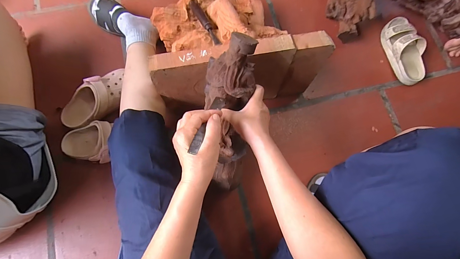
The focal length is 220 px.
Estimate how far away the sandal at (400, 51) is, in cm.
71.4
